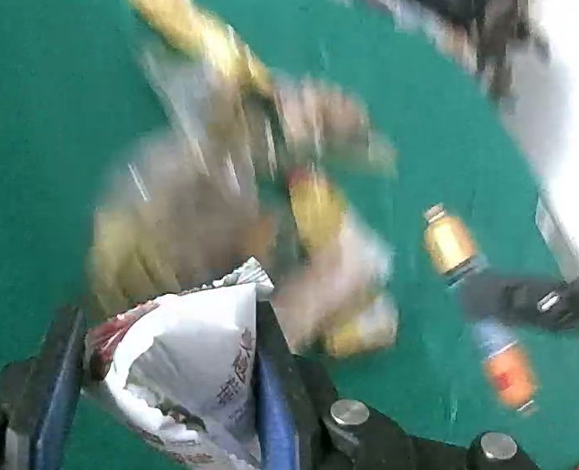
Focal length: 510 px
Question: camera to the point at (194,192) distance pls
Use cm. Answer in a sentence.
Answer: From the viewpoint of this photo, the point at (194,192) is 23 centimeters away.

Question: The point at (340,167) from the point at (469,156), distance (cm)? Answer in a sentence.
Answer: The distance separating the point at (340,167) and the point at (469,156) is roughly 28 centimeters.

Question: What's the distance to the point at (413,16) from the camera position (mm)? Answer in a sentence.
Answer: Measured from the camera, the point at (413,16) is 1237 millimeters away.

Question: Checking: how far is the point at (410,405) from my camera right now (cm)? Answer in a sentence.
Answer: From where the picture was taken, the point at (410,405) is about 33 centimeters away.

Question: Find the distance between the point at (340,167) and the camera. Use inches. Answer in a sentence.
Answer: The estimated depth of the point at (340,167) from the camera is 17 inches.

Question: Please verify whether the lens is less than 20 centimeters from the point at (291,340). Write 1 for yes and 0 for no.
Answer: 0

